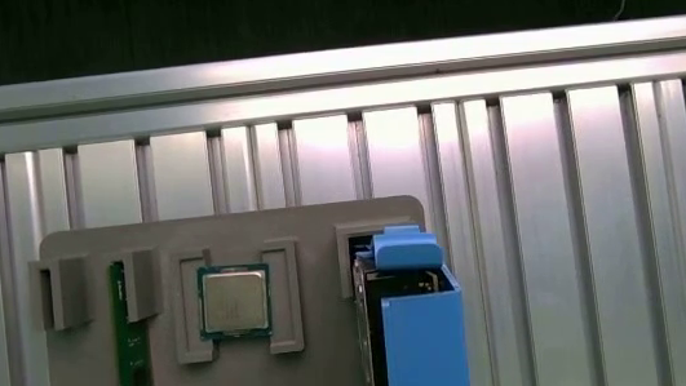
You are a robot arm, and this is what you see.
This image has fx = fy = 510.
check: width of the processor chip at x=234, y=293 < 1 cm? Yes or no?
No.
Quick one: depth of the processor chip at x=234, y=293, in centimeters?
26.1 cm.
